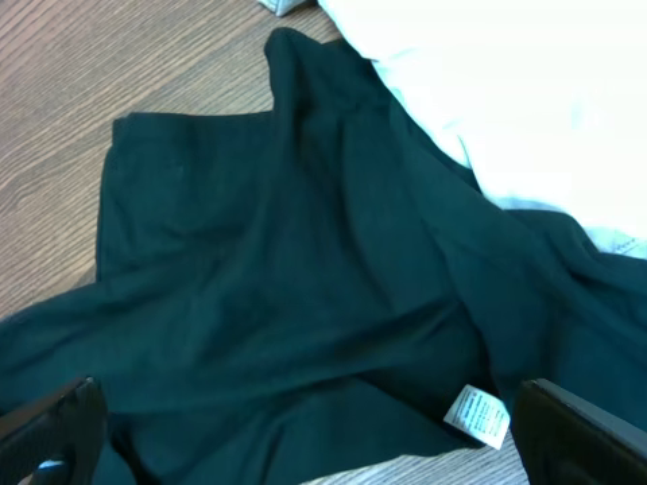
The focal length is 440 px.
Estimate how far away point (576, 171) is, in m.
0.209
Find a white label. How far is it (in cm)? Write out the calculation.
Location: (477, 416)
Edge pixels: (469, 438), (492, 395)
Apparent size = √((492 - 469)² + (438 - 395)²) = 49 px
Real size ≈ 2.8 cm
Depth = focal length × real size / apparent size = 440 × 2.8 / 49 = 25.1 cm
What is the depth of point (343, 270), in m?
0.283
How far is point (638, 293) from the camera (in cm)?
19.0
